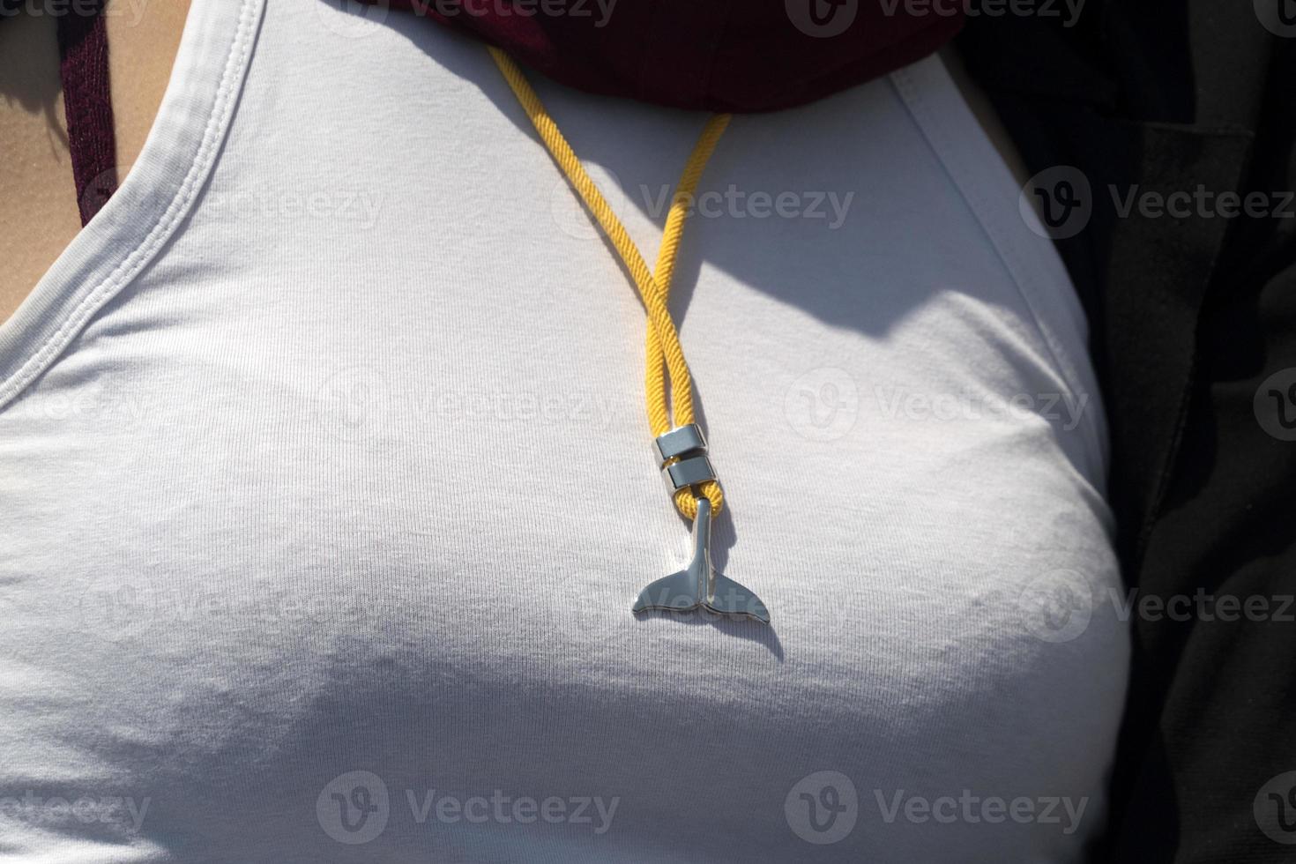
1. How wide does the silver whale tail pendant measure? Reply in plain English.
The silver whale tail pendant has a width of 2.4 cm.
2. What distance is the silver whale tail pendant from the camera at? Reply in plain English.
The distance from the camera to the silver whale tail pendant comes out to 37.7 cm.
